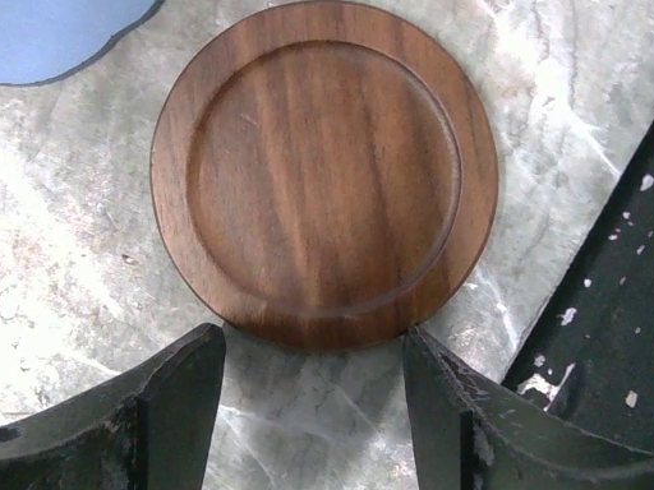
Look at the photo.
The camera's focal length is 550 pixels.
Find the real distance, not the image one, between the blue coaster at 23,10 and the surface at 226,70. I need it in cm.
~5.6 cm

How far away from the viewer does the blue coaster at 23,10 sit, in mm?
Roughly 147 mm from the viewpoint.

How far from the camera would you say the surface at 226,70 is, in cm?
The depth is 14.6 cm.

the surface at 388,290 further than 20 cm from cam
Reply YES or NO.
NO

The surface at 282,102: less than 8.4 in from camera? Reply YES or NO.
YES

